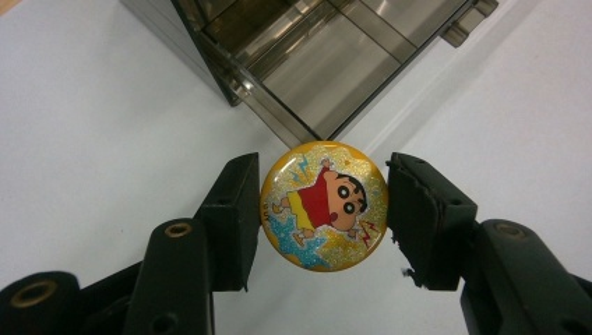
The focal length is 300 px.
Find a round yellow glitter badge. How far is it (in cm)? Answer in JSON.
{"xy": [323, 191], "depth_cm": 8.9}
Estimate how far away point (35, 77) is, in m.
0.22
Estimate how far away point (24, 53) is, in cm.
22.2
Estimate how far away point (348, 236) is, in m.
0.09
